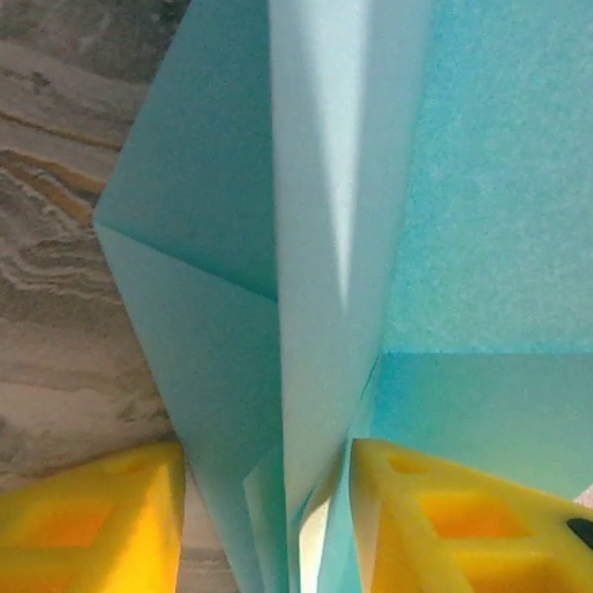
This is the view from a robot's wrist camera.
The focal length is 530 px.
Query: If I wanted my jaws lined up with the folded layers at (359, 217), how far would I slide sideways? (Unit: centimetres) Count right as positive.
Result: 1.3
